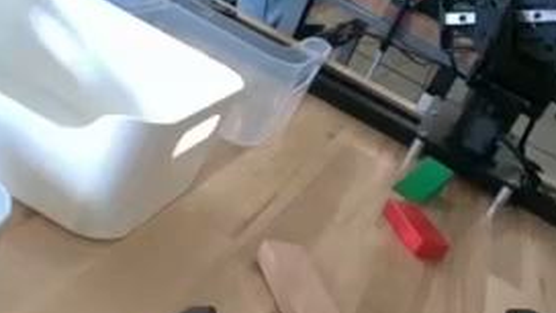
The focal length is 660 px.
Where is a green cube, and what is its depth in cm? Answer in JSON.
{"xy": [426, 179], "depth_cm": 62.1}
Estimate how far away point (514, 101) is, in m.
0.693
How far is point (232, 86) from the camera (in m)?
0.431
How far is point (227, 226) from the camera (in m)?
0.434
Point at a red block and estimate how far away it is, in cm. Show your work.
Pixel: (422, 240)
Opposite edges: (391, 200), (437, 258)
Size in the image = √((437 - 391)² + (258 - 200)²) = 74 px
Real size ≈ 6.3 cm
Depth = focal length · real size / size in the image = 660 · 6.3 / 74 = 56.2 cm
